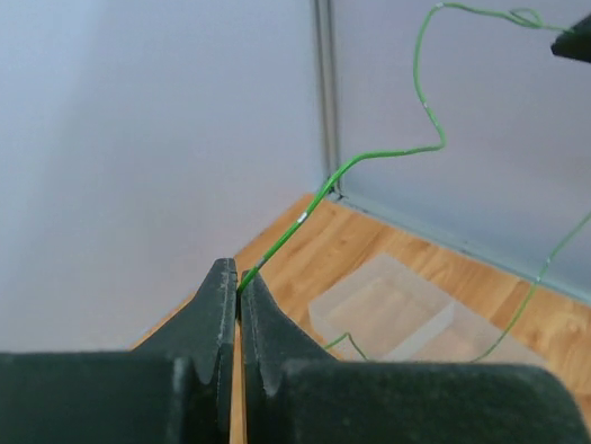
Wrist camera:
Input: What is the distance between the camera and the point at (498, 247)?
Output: 0.944 metres
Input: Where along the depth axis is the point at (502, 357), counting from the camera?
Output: 0.730 metres
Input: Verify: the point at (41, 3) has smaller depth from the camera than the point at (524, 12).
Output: yep
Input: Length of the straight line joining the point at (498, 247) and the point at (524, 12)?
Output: 0.424 metres
